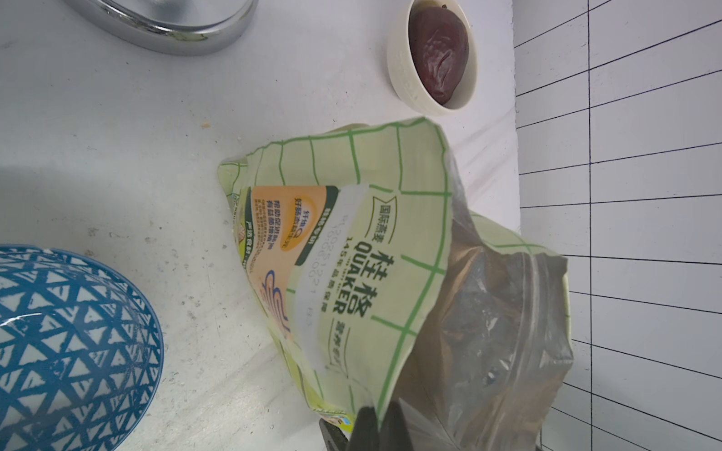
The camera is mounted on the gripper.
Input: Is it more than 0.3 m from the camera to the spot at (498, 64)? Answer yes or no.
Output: yes
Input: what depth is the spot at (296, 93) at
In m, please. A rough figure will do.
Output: 0.29 m
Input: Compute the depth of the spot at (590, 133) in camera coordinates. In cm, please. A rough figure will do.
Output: 47 cm
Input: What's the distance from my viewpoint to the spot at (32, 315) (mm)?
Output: 175 mm
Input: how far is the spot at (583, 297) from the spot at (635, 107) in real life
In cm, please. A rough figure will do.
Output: 27 cm
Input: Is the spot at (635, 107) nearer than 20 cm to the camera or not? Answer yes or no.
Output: no
